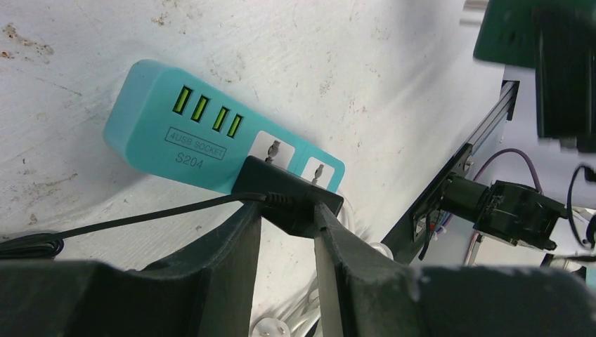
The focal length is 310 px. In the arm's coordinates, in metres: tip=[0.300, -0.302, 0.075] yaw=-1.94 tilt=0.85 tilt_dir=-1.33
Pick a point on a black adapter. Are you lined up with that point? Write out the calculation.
Black adapter: at (263, 178)
Spot straight below the gripper: (283, 205)
Error right in the image ≈ 0.002 m
Error up in the image ≈ 0.007 m
Image right, in the arm's axes = (cos(yaw), sin(yaw)) = (cos(-1.94), sin(-1.94)) = (-0.361, -0.933)
Image up, in the arm's axes = (-sin(yaw), cos(yaw)) = (0.933, -0.361)
Move = error right × image right + error up × image up = 0.002 × (-0.361, -0.933) + 0.007 × (0.933, -0.361) = (0.006, -0.004) m
New position = tip + move = (0.300, -0.302) + (0.006, -0.004) = (0.306, -0.306) m
Length of the move = √(0.006² + (-0.004)²) = 0.007 m
Lined up (within 0.02 m)? 0.007 < 0.02, so yes
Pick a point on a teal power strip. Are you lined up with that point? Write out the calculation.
Teal power strip: at (183, 133)
Spot straight below the gripper: (283, 205)
Error right in the image ≈ -0.031 m
Error up in the image ≈ 0.035 m
Image right, in the arm's axes = (cos(yaw), sin(yaw)) = (cos(-1.94), sin(-1.94)) = (-0.361, -0.933)
Image up, in the arm's axes = (-sin(yaw), cos(yaw)) = (0.933, -0.361)
Move = error right × image right + error up × image up = -0.031 × (-0.361, -0.933) + 0.035 × (0.933, -0.361) = (0.044, 0.016) m
New position = tip + move = (0.300, -0.302) + (0.044, 0.016) = (0.344, -0.286) m
Length of the move = √(0.044² + 0.016²) = 0.047 m
Lined up (within 0.02 m)? 0.047 ≥ 0.02, so no
